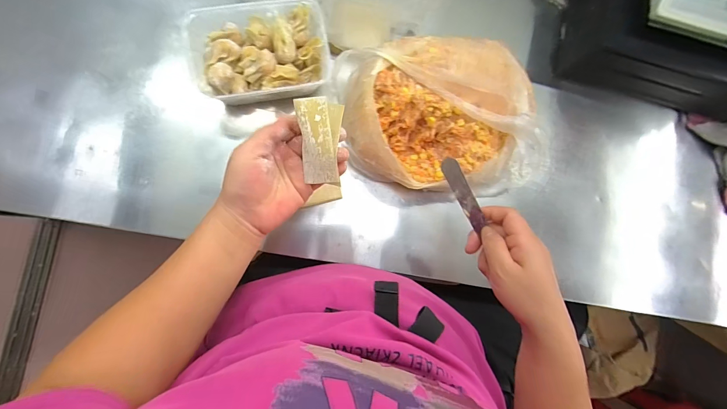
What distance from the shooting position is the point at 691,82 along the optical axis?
49.5 centimetres

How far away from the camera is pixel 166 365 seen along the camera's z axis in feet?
0.889

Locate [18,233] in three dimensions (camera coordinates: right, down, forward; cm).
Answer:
(-144.9, 12.3, 137.8)

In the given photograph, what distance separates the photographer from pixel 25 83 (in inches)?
24.87

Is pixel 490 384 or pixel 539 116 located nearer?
pixel 490 384

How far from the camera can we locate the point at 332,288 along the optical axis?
339 millimetres

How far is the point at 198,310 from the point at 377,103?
0.960ft

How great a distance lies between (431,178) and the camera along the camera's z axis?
1.367 feet

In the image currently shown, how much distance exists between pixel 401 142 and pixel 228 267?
0.255 metres

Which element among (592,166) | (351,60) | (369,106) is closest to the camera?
(369,106)

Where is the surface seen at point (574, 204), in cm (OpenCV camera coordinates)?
(31.1, 0.0, 48.3)

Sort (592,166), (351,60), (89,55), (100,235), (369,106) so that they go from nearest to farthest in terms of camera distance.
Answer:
(369,106) < (351,60) < (592,166) < (89,55) < (100,235)

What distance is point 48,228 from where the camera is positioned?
109.8cm

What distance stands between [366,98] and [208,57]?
19.8cm

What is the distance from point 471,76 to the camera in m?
0.390

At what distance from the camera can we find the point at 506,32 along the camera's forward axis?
0.675 metres

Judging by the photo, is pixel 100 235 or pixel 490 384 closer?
pixel 490 384

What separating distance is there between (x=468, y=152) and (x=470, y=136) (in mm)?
22

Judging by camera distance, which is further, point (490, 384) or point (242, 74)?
point (242, 74)

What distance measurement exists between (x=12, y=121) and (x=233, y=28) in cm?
57.9

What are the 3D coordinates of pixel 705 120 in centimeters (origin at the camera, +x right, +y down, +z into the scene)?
(53.0, -13.0, 50.9)

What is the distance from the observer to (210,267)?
0.294m

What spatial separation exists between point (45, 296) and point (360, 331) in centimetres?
137.9
